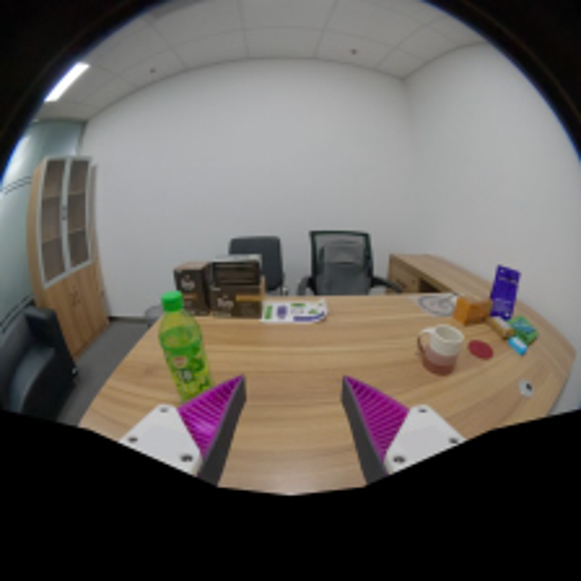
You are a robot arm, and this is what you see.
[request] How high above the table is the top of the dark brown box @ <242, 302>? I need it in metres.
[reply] 0.081
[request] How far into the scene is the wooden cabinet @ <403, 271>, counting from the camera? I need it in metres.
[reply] 1.317
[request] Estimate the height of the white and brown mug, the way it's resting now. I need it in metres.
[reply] 0.082
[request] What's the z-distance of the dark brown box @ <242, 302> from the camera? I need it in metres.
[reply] 0.614
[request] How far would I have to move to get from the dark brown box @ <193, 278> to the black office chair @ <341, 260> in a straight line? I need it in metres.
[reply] 0.939
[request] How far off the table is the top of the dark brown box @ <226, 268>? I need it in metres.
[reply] 0.167
